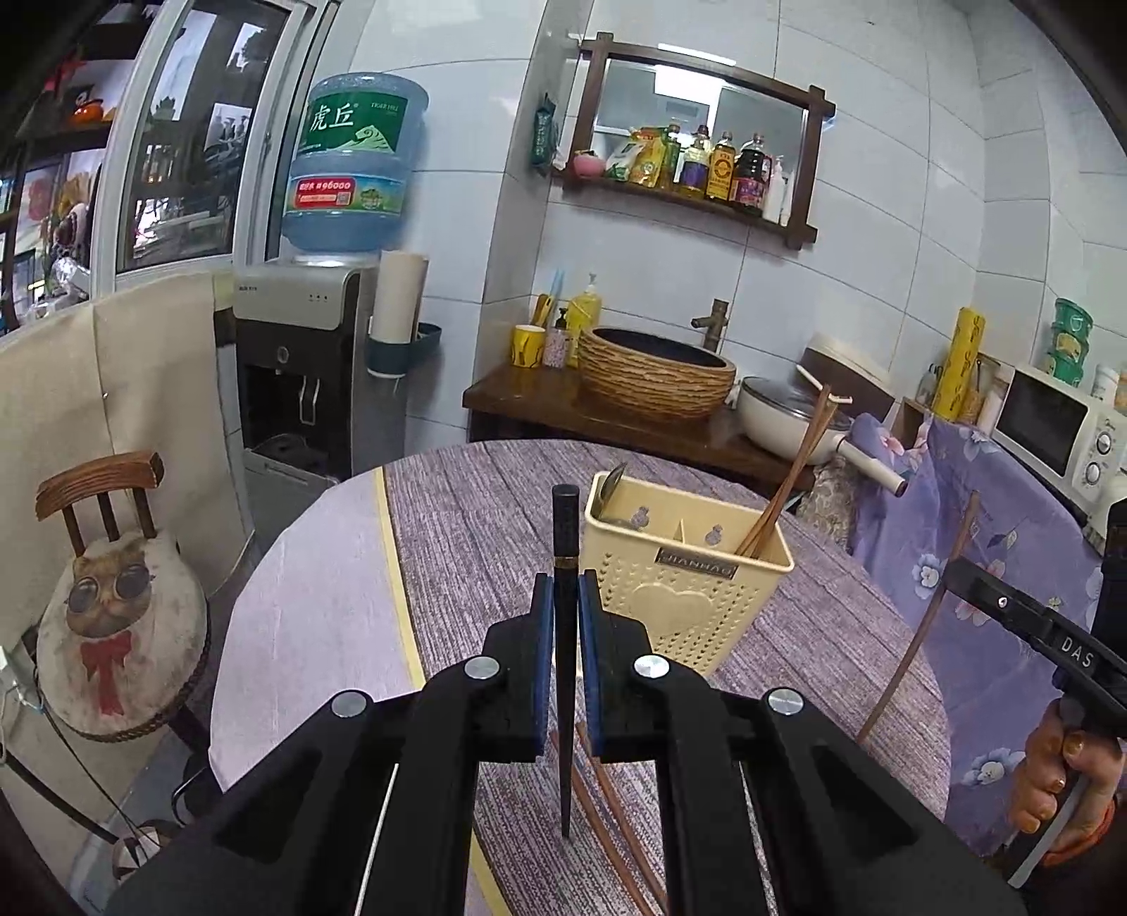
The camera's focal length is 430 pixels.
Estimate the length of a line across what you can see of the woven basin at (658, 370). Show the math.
Physical size ≈ 35.0 cm
Opposite edges: (576, 356), (726, 398)
Apparent size = √((726 − 576)² + (398 − 356)²) = 156 px
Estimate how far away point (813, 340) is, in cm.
103.1
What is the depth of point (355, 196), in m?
0.602
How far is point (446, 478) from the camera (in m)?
0.560
